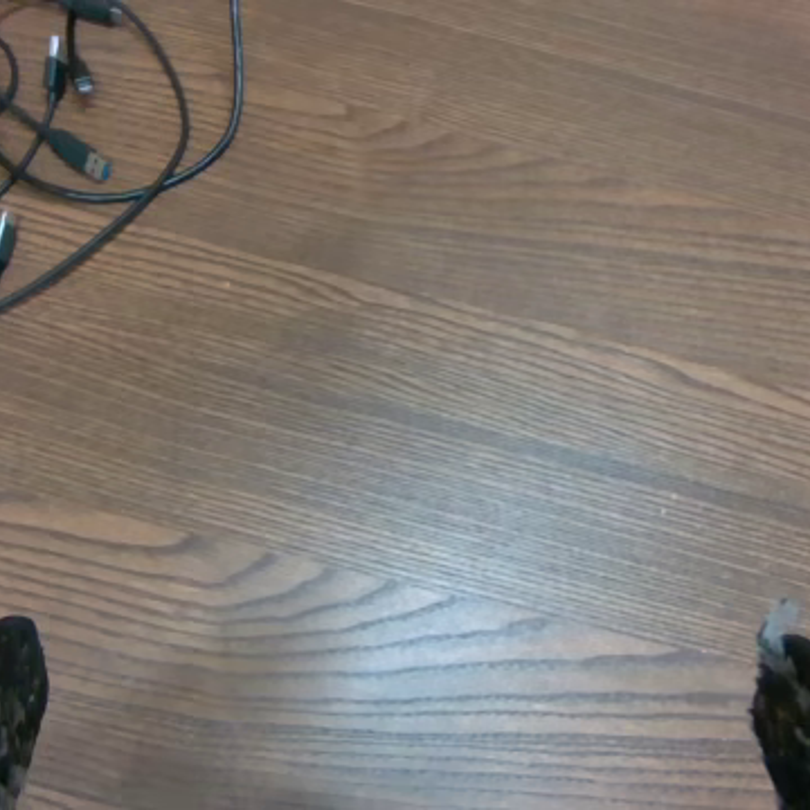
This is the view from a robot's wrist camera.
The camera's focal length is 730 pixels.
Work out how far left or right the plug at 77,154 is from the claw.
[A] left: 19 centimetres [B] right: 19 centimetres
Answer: [A]
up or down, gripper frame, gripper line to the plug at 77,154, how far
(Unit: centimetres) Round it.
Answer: up: 2 centimetres
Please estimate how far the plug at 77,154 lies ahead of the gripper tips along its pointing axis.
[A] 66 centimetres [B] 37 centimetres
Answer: [B]
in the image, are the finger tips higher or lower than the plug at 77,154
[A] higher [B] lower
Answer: [B]
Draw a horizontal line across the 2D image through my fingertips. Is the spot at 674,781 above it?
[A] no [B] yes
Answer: [A]
